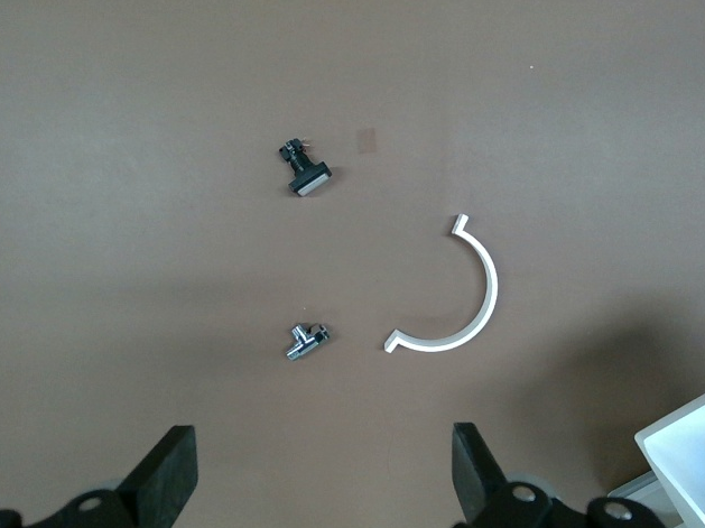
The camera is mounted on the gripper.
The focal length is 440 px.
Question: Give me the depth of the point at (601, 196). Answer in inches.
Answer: approx. 20.9 in

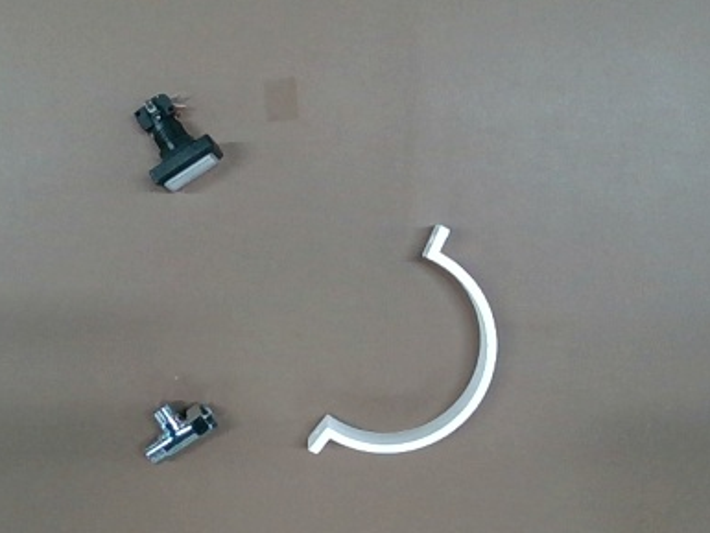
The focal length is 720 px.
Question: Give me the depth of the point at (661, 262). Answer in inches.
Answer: approx. 21.8 in

